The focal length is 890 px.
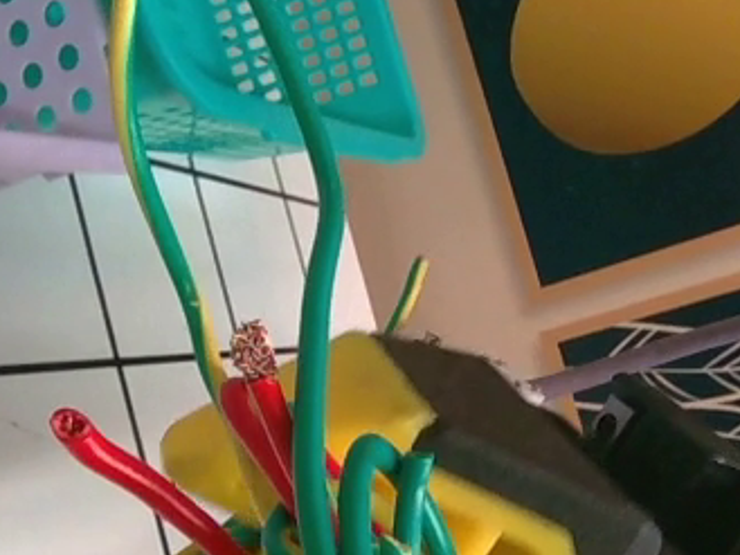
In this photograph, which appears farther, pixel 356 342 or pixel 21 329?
pixel 21 329

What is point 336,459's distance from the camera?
11.7 cm

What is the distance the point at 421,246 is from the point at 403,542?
1.992 ft

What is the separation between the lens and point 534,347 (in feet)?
2.167

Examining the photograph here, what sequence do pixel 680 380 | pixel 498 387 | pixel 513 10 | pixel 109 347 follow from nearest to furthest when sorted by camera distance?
pixel 498 387 < pixel 109 347 < pixel 680 380 < pixel 513 10

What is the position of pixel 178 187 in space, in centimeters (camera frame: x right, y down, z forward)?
(-9.8, -4.5, 46.1)

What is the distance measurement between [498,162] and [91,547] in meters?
0.450

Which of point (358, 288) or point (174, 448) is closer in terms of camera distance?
point (174, 448)

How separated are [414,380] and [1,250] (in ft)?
0.802

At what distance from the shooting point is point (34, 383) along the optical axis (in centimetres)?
32.4

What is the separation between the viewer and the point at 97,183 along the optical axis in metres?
0.398

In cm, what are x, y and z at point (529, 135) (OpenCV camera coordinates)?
(11.7, -10.3, 67.1)

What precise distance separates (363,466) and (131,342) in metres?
0.311

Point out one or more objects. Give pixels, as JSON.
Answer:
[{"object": "cables", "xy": [318, 506]}]

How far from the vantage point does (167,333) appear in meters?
0.409

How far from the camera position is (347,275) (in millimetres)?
623

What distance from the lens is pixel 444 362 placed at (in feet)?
0.508

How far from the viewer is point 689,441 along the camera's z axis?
153 millimetres
